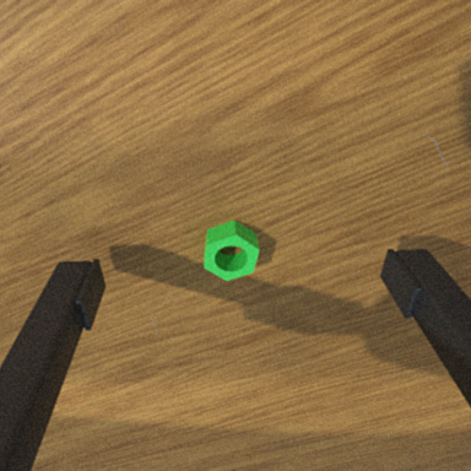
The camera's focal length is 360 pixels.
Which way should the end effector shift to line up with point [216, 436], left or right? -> Looks like left.
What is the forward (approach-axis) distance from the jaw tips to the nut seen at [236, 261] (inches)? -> I'd say 0.4 in.
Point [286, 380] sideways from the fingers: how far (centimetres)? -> Just about 2.8 cm to the right.
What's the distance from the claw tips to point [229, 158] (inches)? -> roughly 1.5 in
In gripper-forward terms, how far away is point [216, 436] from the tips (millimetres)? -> About 18 mm along the axis.
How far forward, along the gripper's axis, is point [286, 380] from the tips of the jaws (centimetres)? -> Still 1.7 cm.
